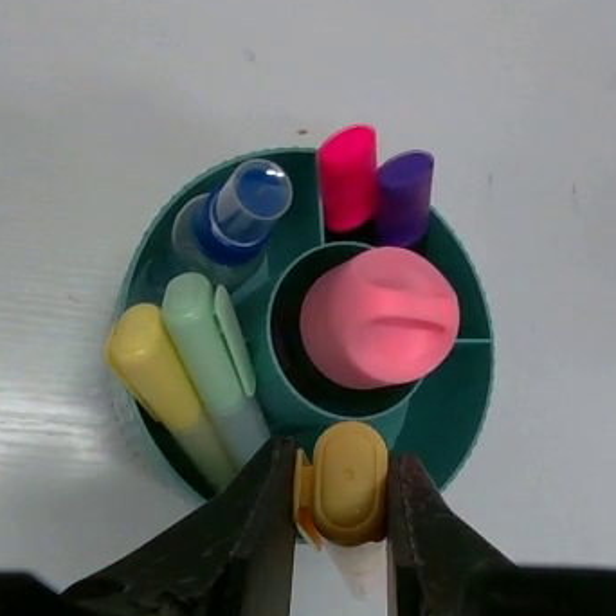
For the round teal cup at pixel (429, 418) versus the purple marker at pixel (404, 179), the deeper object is the round teal cup.
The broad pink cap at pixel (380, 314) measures 5.0 cm across.
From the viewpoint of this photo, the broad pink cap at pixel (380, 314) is 20.1 cm away.
